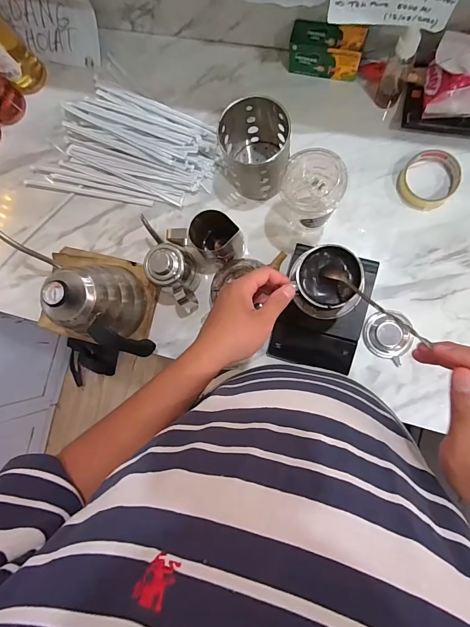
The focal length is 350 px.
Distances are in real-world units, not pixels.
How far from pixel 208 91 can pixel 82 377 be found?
1.25 metres

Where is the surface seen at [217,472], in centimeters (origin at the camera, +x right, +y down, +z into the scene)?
(-1.2, 10.7, 23.5)

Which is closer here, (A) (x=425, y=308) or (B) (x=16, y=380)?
(A) (x=425, y=308)

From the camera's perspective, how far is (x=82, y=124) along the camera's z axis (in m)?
0.64

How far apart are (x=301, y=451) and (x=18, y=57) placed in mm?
793

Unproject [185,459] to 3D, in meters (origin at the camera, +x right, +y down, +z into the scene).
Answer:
(-0.035, 0.104, 0.252)

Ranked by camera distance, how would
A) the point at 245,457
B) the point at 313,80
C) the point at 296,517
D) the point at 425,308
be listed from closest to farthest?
1. the point at 296,517
2. the point at 245,457
3. the point at 425,308
4. the point at 313,80

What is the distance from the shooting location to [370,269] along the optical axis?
21.02 inches

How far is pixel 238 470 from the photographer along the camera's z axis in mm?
238

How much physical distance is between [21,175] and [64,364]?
0.97m

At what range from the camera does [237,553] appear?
18.3cm

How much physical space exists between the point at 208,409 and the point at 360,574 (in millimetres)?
178

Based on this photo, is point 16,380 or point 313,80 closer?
point 313,80

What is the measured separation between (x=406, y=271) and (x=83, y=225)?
1.859 ft

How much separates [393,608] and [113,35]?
85.9 cm

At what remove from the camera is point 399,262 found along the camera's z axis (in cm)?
56.3

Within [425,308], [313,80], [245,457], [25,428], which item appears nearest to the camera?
[245,457]

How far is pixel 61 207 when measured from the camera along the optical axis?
2.146 ft

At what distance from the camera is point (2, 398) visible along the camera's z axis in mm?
1153

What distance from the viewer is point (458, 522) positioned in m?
0.25

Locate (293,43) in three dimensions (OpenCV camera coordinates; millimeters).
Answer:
(92, -424, 554)

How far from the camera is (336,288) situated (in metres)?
0.42

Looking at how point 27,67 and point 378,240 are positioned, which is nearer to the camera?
point 378,240
